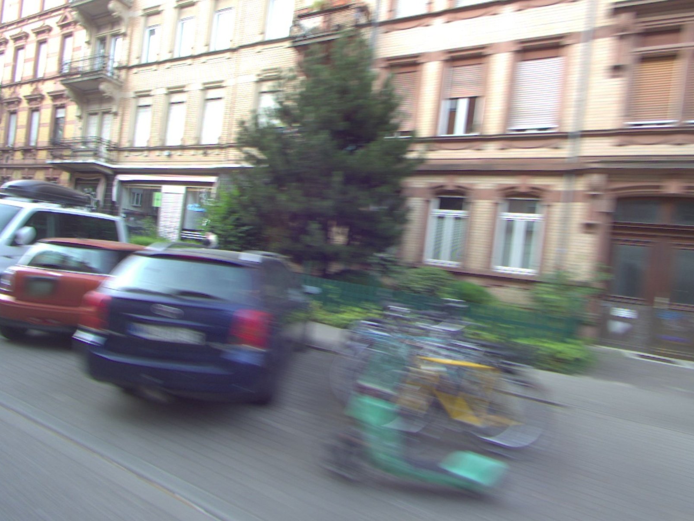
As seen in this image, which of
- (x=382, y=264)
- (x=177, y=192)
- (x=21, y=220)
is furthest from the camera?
(x=177, y=192)

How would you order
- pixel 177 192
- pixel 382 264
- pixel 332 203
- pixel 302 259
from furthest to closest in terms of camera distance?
1. pixel 177 192
2. pixel 382 264
3. pixel 302 259
4. pixel 332 203

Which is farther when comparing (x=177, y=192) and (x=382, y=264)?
(x=177, y=192)

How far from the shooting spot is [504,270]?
1184 centimetres

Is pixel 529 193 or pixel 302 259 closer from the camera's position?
pixel 302 259

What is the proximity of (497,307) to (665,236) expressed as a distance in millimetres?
4606

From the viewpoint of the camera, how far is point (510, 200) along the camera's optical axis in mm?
11983

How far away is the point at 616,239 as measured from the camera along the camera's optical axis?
423 inches

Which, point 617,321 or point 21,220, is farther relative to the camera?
point 617,321

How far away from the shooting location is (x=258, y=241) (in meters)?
12.5

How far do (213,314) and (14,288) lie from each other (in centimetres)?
373

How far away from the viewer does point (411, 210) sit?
12622 mm

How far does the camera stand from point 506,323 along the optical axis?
8019 mm

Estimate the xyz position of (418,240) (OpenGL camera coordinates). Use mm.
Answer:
(2120, 553, -12758)

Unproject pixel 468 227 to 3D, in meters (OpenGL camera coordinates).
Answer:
(3.39, 0.89, -12.16)

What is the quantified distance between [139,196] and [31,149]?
835 cm

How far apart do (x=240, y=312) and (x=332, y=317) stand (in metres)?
6.12

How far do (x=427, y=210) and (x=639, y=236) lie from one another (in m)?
5.23

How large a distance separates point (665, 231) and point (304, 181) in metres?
8.70

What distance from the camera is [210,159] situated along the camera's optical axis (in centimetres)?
1684

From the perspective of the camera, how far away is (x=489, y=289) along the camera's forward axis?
11754 millimetres

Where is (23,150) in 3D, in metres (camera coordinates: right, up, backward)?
(-17.66, 5.80, -22.98)

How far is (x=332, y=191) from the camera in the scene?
34.5 ft
